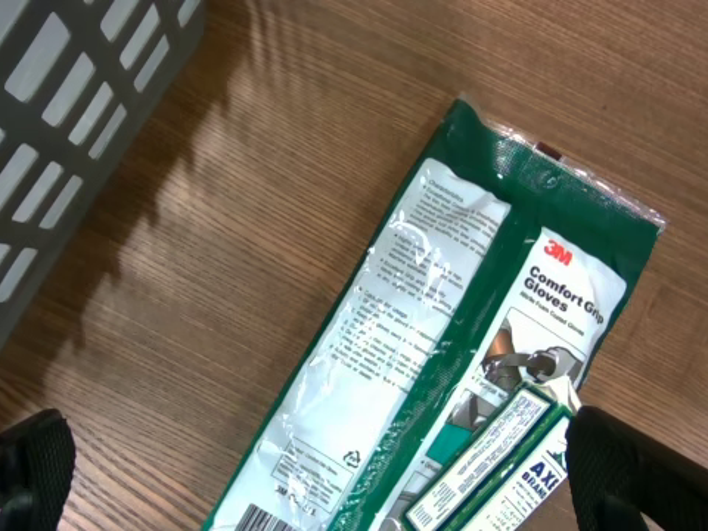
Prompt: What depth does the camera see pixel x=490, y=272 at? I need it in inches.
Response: 9.8 in

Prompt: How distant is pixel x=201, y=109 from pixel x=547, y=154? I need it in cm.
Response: 19.5 cm

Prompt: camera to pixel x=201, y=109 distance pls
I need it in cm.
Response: 25.9 cm

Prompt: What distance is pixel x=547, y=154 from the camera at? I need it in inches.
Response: 10.8 in

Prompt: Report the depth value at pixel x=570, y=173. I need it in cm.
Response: 27.5 cm

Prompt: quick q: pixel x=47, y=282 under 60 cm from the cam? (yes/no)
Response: Yes

